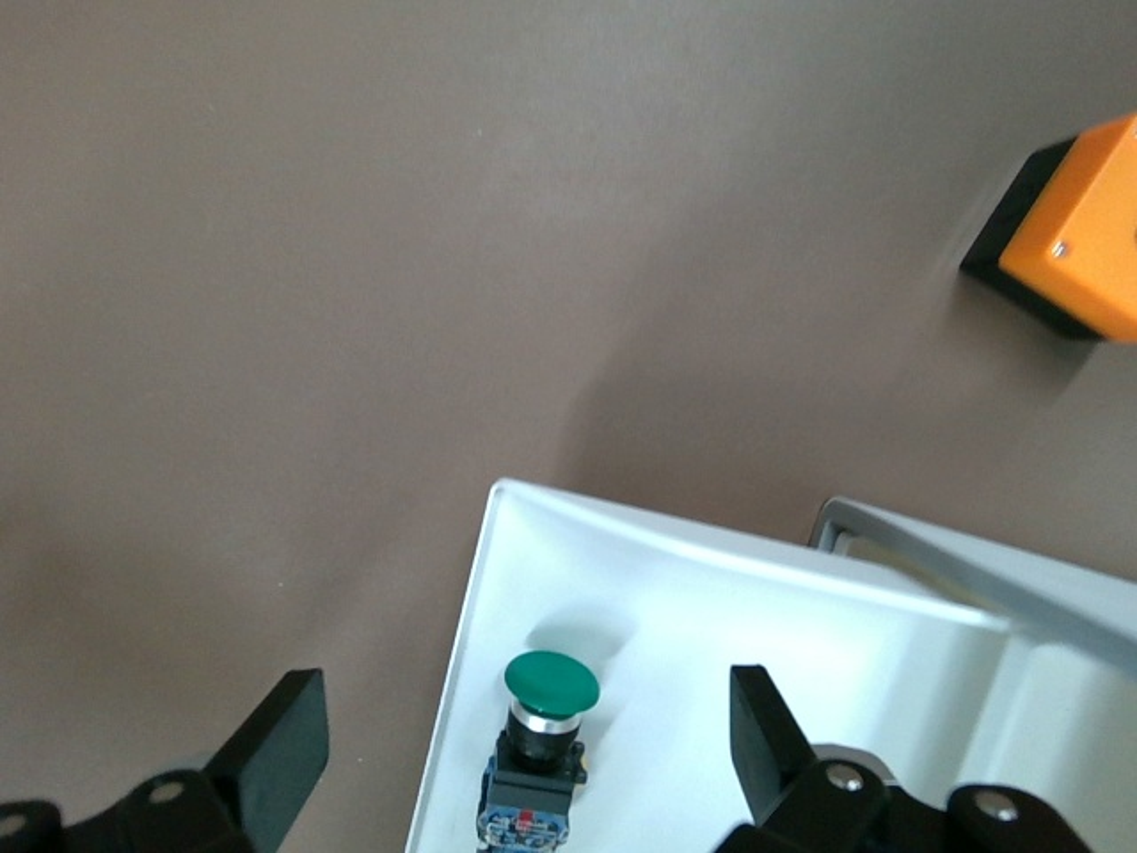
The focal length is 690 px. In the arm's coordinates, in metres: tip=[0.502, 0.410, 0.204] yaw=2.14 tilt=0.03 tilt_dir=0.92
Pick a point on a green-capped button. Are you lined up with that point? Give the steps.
Green-capped button: pixel (555, 685)
Where the gripper would land: (540, 532)
Error right in the picture ≈ 0.005 m
Error up in the picture ≈ -0.055 m
Picture right, in the arm's axes = (cos(yaw), sin(yaw)) = (cos(2.14), sin(2.14)) = (-0.539, 0.842)
Picture up, in the arm's axes = (-sin(yaw), cos(yaw)) = (-0.842, -0.539)
Move = error right × picture right + error up × picture up = 0.005 × (-0.539, 0.842) + (-0.055) × (-0.842, -0.539) = (0.044, 0.034) m
Target = tip + move = (0.502, 0.410) + (0.044, 0.034) = (0.546, 0.444) m
Length of the move = √(0.044² + 0.034²) = 0.056 m
Lined up (within 0.02 m)? 0.056 ≥ 0.02, so no
